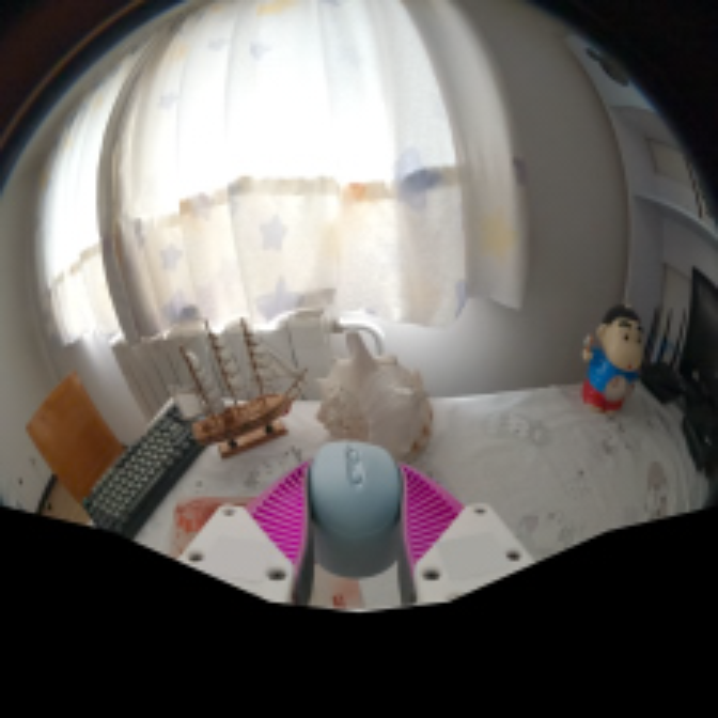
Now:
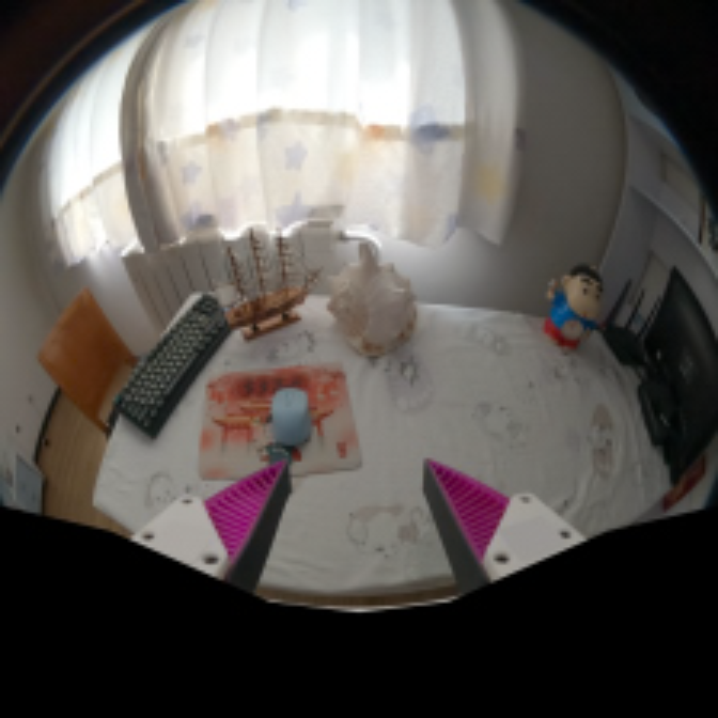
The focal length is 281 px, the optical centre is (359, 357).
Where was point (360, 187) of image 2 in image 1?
[349, 264]
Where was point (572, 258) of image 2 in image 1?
[599, 303]
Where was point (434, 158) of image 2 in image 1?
[429, 212]
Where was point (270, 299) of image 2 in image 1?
[245, 410]
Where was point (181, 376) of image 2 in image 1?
[146, 494]
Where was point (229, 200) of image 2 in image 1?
[207, 289]
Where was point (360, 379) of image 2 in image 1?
hidden
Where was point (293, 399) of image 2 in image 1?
hidden
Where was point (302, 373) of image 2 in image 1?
hidden
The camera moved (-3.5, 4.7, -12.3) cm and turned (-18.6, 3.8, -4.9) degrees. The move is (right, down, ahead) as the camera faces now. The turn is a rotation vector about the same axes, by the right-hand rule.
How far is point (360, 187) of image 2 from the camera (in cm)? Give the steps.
In image 1: (349, 264)
Lens distortion: too large to triangulate
Estimated depth ≈ 60.7 cm
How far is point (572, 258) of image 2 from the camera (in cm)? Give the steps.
In image 1: (599, 303)
Lens distortion: too large to triangulate
Estimated depth ≈ 70.3 cm
